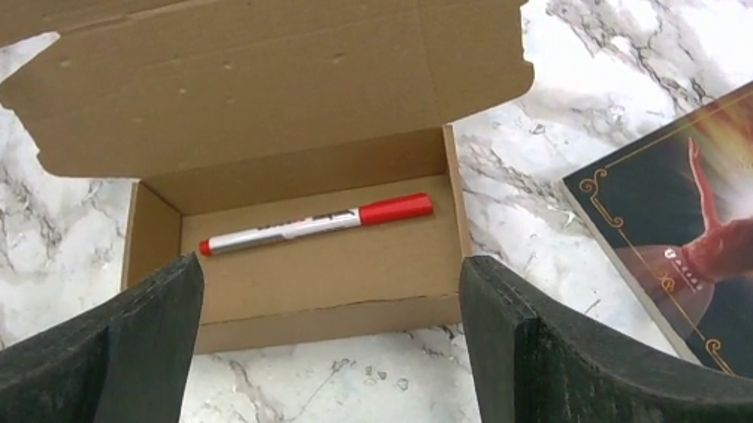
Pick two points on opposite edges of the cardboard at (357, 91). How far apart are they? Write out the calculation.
True span ~ 25.5 cm
Opposite edges: (55, 174), (522, 46)
Span in the image = sqrt((522 - 55)**2 + (174 - 46)**2) = 484 px
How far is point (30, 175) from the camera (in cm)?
42.5
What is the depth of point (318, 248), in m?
0.346
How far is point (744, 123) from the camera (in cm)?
31.3
